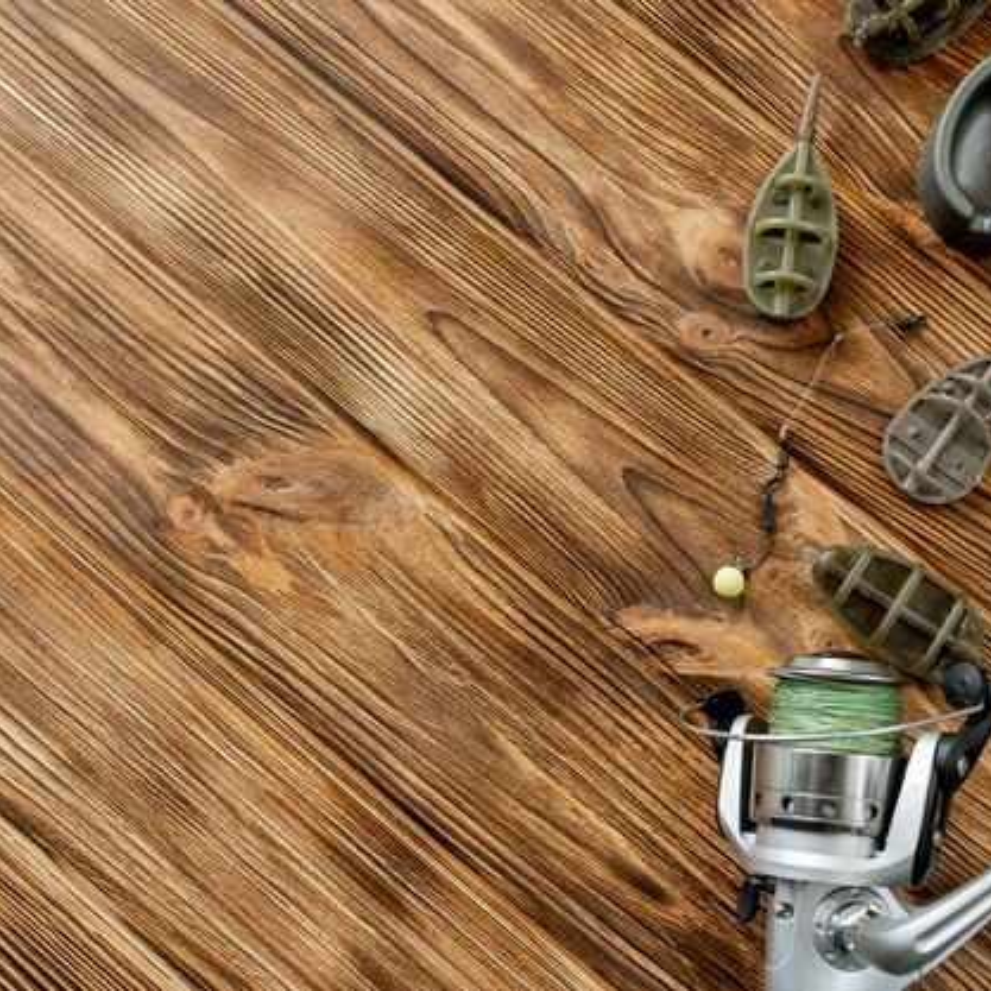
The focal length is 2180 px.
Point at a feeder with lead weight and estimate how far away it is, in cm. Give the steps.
Pixel: (792, 229)
Edge pixels: (780, 319), (813, 77)
Apparent span = sqrt((813 - 780)**2 + (319 - 77)**2) = 244 px
True span ~ 7.3 cm
Depth = focal length * true span / apparent span = 2180 * 7.3 / 244 = 65.2 cm
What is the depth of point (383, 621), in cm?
65.8
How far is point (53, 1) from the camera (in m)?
0.67
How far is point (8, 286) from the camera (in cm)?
66.7
